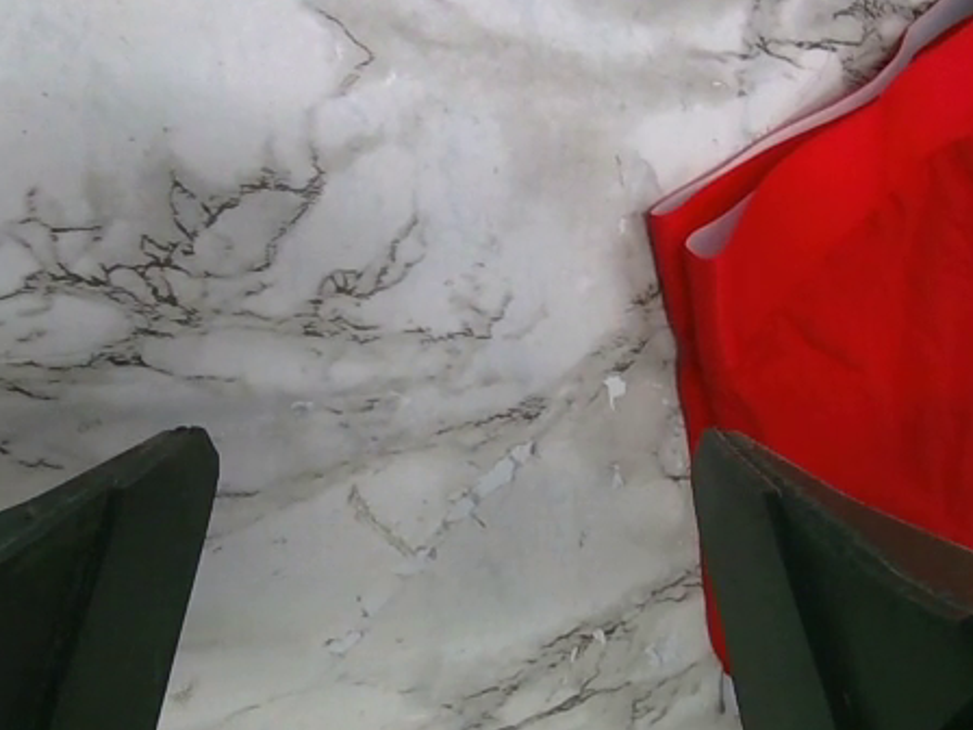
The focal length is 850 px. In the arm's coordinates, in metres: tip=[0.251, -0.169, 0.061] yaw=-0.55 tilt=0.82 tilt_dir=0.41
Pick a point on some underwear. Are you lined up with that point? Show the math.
Underwear: at (865, 305)
Where the gripper would land if it went straight down: (342, 384)
Error right in the picture ≈ 0.169 m
Error up in the picture ≈ 0.003 m
Picture right, in the arm's axes = (cos(yaw), sin(yaw)) = (cos(-0.55), sin(-0.55)) = (0.853, -0.523)
Picture up, in the arm's axes = (-sin(yaw), cos(yaw)) = (0.523, 0.853)
Move = error right × picture right + error up × picture up = 0.169 × (0.853, -0.523) + 0.003 × (0.523, 0.853) = (0.146, -0.086) m
New position = tip + move = (0.251, -0.169) + (0.146, -0.086) = (0.397, -0.255) m
Length of the move = √(0.146² + (-0.086)²) = 0.169 m
Lined up (within 0.02 m)? 0.169 ≥ 0.02, so no
